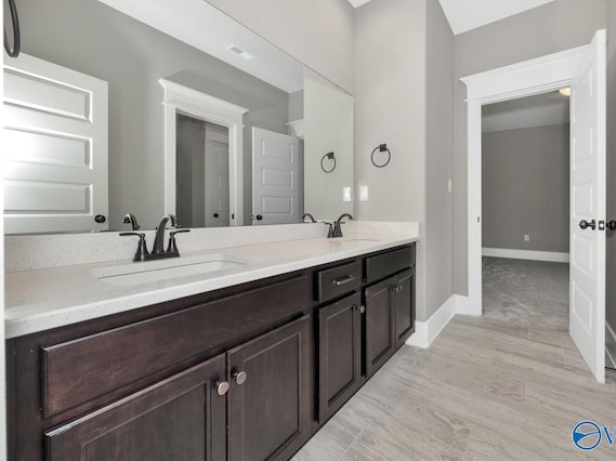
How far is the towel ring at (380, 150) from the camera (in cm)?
237.9
